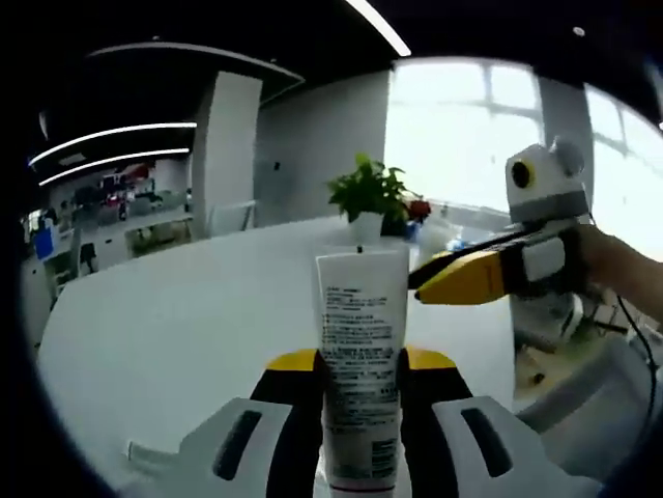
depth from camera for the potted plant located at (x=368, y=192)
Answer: 888 millimeters
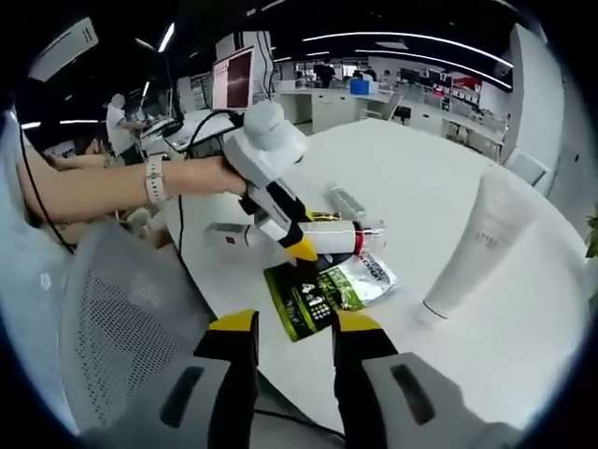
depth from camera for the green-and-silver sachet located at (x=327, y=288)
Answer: 235 millimeters
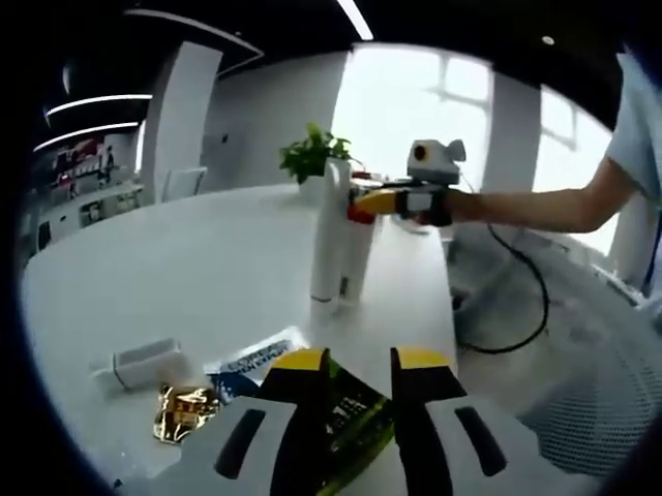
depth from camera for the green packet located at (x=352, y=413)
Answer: 147 millimeters
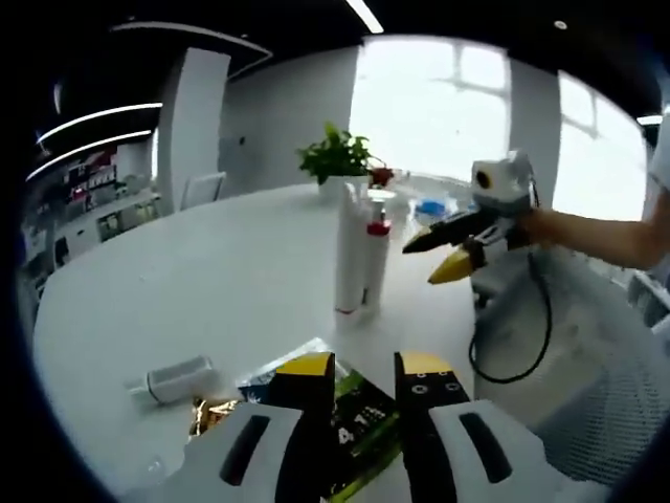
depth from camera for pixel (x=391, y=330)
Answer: 283 millimeters
